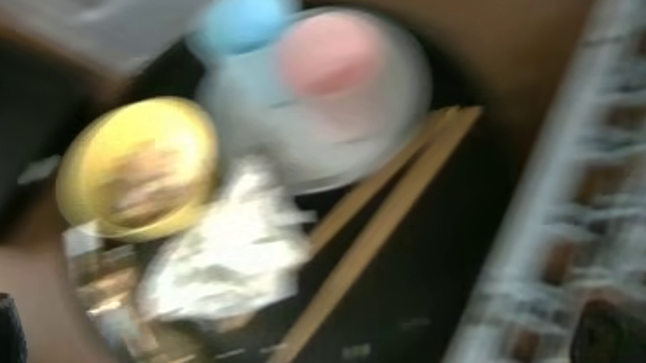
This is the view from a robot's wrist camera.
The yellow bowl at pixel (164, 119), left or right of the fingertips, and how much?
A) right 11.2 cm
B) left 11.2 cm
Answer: B) left 11.2 cm
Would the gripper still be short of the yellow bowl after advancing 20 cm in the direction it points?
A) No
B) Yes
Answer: B) Yes
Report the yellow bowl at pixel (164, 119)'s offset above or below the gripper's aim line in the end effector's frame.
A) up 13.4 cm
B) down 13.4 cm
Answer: B) down 13.4 cm
